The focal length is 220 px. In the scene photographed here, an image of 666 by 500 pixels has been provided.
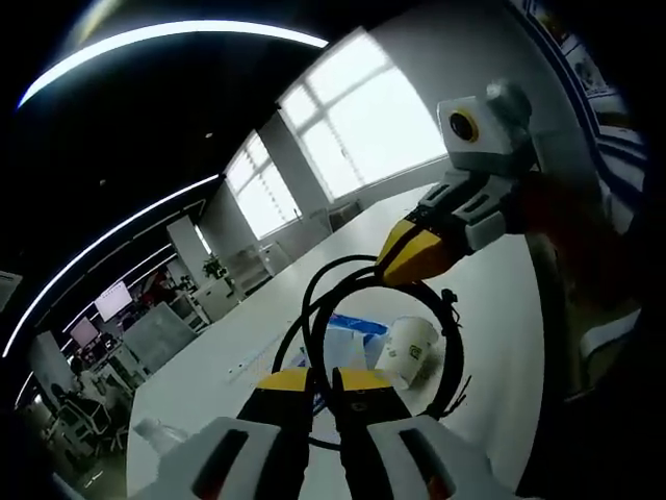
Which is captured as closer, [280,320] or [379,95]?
[280,320]

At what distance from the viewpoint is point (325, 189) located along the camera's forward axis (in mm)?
2980

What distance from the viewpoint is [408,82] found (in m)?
1.523

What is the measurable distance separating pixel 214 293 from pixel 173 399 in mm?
2843

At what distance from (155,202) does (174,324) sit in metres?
3.627

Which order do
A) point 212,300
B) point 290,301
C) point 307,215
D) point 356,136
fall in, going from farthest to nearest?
point 307,215, point 212,300, point 356,136, point 290,301

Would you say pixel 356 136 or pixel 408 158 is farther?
pixel 356 136

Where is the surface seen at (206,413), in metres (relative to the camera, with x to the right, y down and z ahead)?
(-0.278, 0.337, 0.349)

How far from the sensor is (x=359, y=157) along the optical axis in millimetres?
2423

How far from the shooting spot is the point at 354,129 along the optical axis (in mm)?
2239

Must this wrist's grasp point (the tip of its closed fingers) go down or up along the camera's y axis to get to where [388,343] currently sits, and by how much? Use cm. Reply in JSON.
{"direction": "down", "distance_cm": 5.4}

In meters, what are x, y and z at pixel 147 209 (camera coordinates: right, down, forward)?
(-3.705, -1.074, 3.198)

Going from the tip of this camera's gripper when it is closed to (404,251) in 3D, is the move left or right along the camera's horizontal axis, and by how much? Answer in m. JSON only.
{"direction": "right", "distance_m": 0.051}

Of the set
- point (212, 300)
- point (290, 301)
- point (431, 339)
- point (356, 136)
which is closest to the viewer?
point (431, 339)

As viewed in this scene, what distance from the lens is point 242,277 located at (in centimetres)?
279.7

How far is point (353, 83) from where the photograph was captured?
1.869 meters

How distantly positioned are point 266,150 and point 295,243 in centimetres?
233.3

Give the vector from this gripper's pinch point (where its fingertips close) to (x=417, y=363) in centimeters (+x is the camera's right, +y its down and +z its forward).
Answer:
(11.2, 7.4, 11.4)

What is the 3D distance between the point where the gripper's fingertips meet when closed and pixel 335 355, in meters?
0.205

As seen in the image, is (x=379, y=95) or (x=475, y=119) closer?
(x=475, y=119)

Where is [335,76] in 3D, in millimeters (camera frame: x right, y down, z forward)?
(66, -2228, 1921)

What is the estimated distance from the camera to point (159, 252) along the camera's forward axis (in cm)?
493.4

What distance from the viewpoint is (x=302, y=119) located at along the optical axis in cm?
258.5

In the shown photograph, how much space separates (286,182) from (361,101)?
182.8 centimetres

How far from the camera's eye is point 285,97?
8.216 ft

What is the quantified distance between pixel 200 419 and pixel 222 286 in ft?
10.051

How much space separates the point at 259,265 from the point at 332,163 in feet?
5.586
